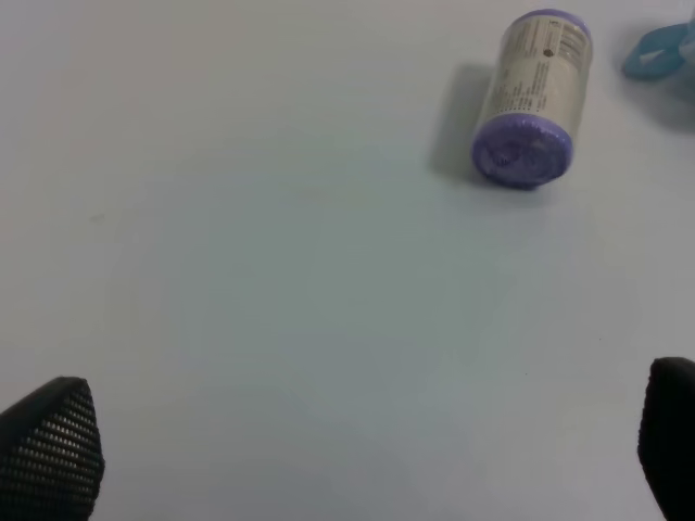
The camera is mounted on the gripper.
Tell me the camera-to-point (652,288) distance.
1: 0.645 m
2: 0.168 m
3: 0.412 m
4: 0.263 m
3: 0.412 m
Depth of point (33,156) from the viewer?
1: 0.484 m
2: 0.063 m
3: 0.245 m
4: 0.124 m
1: 0.484 m
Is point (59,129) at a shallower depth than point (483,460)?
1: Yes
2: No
2: No
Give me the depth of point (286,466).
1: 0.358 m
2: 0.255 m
1: 0.358 m
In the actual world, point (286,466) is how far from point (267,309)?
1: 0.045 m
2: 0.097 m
2: 0.097 m
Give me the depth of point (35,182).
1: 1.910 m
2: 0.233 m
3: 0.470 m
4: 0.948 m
3: 0.470 m
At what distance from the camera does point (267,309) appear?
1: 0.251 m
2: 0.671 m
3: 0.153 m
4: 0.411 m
4: 0.411 m
